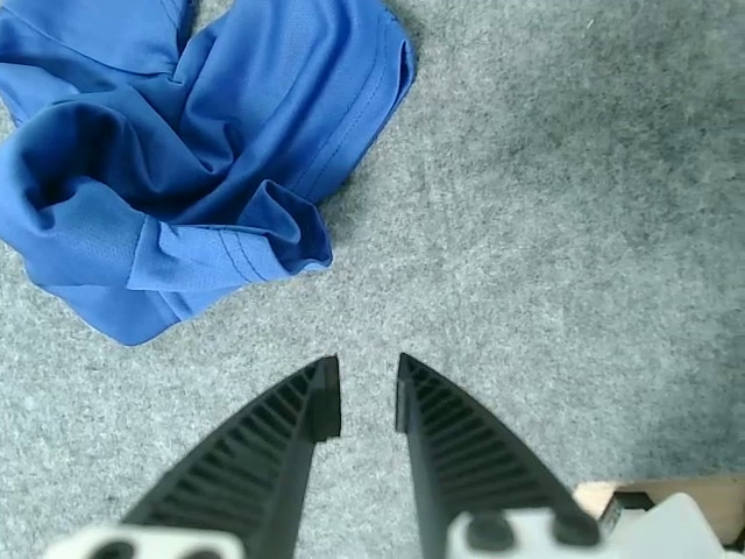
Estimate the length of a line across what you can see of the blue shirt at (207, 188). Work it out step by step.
Actual size ≈ 13.9 cm
Edge pixels: (207, 26), (207, 306)
Apparent size = 306 − 26 = 280 px
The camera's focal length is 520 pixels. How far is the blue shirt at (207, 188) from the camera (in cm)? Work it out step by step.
Depth = focal length × actual size ÷ apparent size = 520 × 13.9 ÷ 280 = 25.8 cm
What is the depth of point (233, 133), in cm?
25.5
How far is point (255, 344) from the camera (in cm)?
28.1
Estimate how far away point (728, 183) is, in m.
0.211
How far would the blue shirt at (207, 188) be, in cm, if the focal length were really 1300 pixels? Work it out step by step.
Depth = focal length × actual size ÷ apparent size = 1300 × 13.9 ÷ 280 = 64.5 cm
